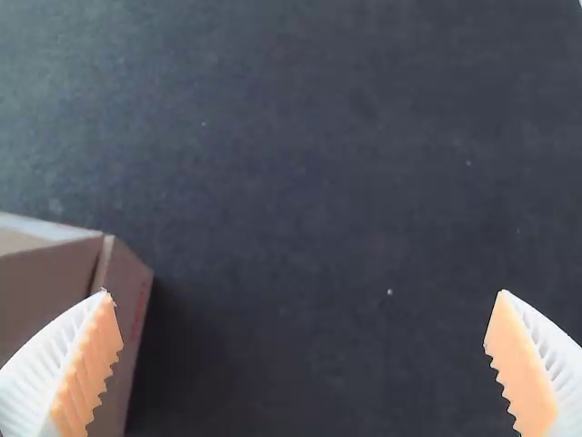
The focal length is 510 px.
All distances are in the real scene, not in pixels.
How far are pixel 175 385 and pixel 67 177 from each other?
0.647 ft

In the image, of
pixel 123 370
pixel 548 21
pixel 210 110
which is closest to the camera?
pixel 123 370

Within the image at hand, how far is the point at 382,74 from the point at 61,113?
0.971 feet

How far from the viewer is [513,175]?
0.380 meters

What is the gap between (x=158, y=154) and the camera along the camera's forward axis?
1.275 feet

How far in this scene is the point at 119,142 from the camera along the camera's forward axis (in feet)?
1.293

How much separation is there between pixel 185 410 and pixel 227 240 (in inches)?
5.01

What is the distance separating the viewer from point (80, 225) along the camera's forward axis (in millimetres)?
367

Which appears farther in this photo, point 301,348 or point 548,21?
point 548,21

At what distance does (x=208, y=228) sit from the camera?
365mm

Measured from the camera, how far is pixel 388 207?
14.58 inches

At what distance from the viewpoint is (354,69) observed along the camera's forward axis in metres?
0.418

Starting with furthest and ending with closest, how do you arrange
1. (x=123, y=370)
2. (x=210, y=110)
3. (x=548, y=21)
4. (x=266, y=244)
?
(x=548, y=21)
(x=210, y=110)
(x=266, y=244)
(x=123, y=370)

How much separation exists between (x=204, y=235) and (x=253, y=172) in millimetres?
62

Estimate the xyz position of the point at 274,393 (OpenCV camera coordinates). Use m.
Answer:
(-0.016, 0.111, 0.323)

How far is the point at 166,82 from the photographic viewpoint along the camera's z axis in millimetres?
416

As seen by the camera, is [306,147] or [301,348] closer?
[301,348]

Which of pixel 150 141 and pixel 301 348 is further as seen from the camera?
pixel 150 141

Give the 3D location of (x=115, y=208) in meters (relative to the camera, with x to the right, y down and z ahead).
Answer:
(-0.143, -0.016, 0.372)

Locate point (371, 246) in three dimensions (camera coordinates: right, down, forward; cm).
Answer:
(5.3, 1.2, 35.9)

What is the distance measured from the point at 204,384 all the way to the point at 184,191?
0.481 ft

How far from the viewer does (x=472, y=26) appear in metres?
0.442
